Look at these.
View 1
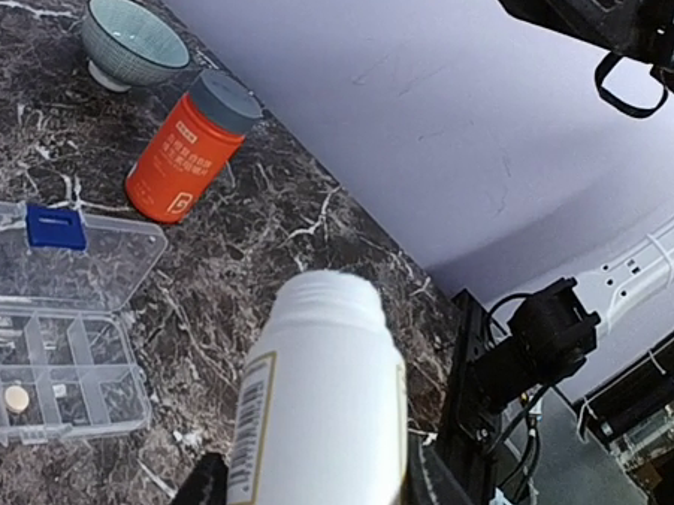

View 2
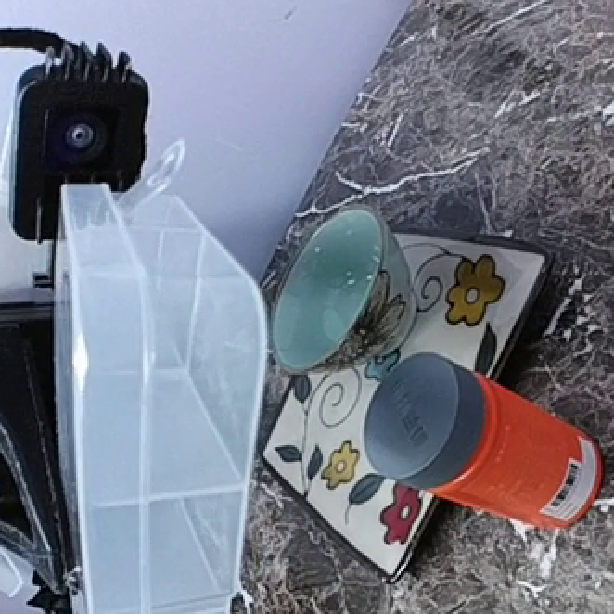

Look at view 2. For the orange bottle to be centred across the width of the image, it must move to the left.
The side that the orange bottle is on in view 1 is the left.
